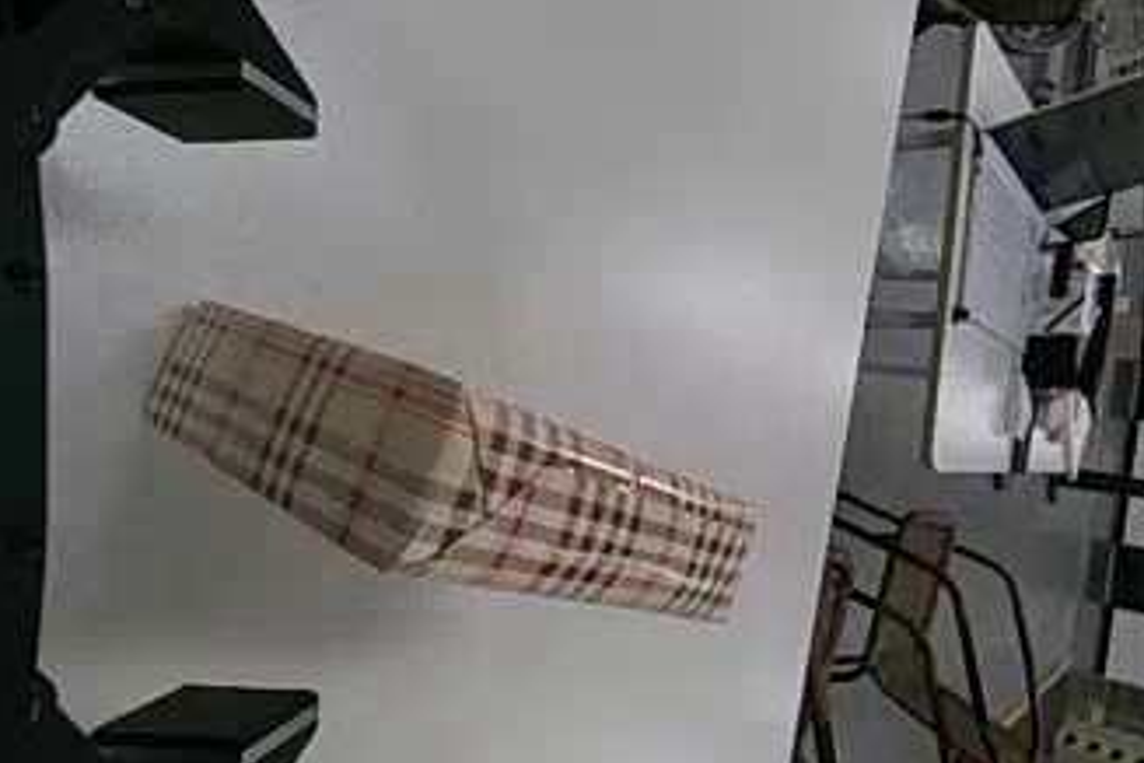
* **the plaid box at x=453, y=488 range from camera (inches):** 4
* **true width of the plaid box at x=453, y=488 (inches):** 1
